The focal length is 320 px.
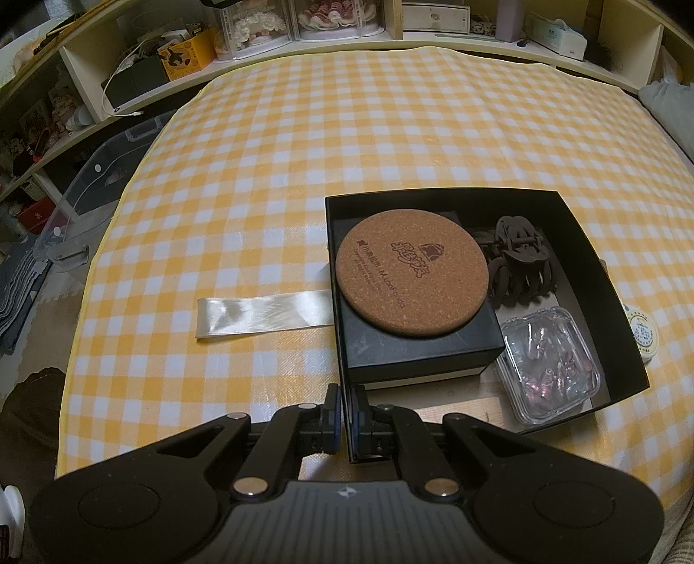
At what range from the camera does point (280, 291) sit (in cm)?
25.9

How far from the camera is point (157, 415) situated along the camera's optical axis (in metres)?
0.215

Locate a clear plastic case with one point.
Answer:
(549, 362)

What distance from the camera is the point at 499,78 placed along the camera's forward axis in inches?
15.86

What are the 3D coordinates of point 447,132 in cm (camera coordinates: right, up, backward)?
(12.9, 22.9, -34.1)

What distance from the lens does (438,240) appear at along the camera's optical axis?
20.3 cm

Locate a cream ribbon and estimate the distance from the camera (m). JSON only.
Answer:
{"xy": [265, 312], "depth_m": 0.249}

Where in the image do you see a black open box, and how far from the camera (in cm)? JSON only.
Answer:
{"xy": [581, 242], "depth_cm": 19.7}

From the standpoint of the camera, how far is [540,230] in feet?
0.788

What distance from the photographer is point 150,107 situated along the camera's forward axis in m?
0.514

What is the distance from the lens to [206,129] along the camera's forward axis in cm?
37.5

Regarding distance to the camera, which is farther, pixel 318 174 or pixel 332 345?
pixel 318 174

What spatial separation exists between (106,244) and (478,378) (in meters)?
0.397

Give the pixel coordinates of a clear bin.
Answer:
(82, 191)

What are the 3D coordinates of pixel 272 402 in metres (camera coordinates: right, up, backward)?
(-0.051, -0.061, -0.219)

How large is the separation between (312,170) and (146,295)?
8.28 inches

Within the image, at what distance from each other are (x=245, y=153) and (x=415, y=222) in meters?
0.247

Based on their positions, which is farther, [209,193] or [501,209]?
[209,193]

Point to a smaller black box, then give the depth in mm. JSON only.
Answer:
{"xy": [416, 353], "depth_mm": 174}

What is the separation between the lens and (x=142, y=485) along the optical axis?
55 millimetres

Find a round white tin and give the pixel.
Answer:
(644,334)

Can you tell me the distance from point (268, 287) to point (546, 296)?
0.237m
